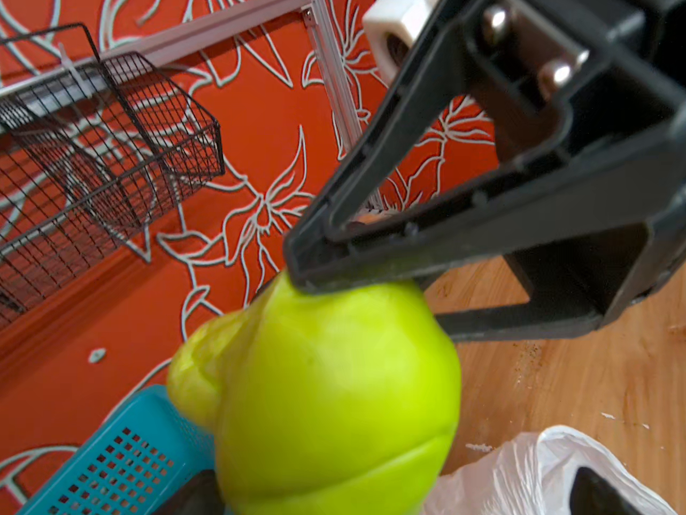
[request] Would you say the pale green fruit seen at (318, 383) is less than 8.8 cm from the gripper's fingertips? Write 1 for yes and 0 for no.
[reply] 1
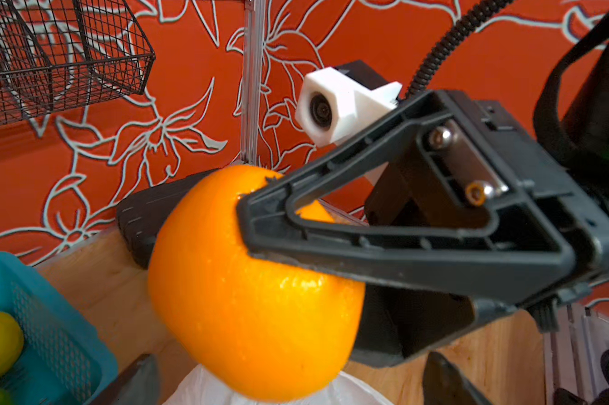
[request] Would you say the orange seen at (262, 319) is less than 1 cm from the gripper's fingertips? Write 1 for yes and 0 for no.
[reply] 0
